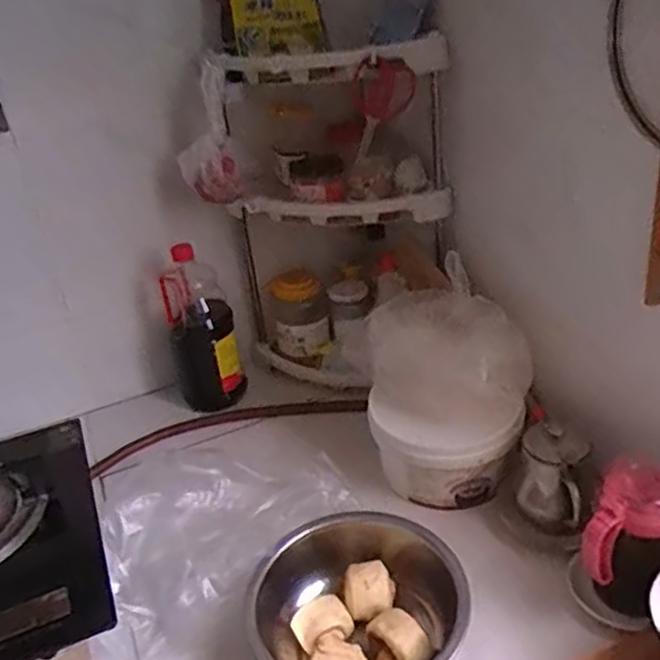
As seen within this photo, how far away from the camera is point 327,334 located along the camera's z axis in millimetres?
1144

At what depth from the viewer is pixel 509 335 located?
802 millimetres

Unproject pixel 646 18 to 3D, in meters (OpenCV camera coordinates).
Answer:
(0.290, -0.286, 0.601)

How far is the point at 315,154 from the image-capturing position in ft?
3.469

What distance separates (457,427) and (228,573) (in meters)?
0.315

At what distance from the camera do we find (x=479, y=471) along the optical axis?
826 millimetres

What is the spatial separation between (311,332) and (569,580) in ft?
1.864

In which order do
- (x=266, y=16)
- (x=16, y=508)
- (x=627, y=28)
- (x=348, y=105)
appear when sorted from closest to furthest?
(x=627, y=28) < (x=16, y=508) < (x=266, y=16) < (x=348, y=105)

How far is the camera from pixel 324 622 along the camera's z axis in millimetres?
696

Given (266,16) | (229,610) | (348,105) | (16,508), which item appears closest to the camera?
(229,610)

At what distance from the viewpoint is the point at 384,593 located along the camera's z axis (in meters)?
0.718

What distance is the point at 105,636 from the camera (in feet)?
2.466

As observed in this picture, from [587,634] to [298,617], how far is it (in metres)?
0.310

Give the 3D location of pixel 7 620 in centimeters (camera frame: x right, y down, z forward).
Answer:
(-33.7, 30.3, 68.3)

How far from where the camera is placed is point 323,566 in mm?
773

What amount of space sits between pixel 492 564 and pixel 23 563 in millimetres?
618

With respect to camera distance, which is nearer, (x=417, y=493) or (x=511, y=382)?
(x=511, y=382)

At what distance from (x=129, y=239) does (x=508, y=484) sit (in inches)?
37.13

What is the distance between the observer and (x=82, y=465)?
887mm

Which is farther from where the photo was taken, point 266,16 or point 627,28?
point 266,16

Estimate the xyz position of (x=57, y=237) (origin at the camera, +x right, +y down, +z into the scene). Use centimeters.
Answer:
(-55.4, -18.9, 133.2)

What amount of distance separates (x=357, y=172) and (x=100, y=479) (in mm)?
606

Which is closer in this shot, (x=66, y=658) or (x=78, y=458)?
(x=66, y=658)
